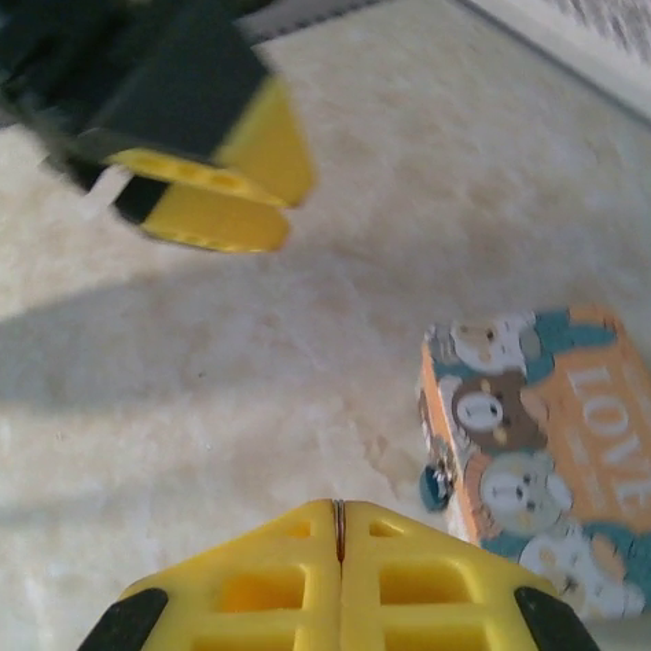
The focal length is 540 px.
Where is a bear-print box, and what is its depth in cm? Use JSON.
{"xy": [566, 469], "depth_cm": 29.2}
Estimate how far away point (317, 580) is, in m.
0.07
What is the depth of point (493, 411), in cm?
31.0
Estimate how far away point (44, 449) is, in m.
0.38
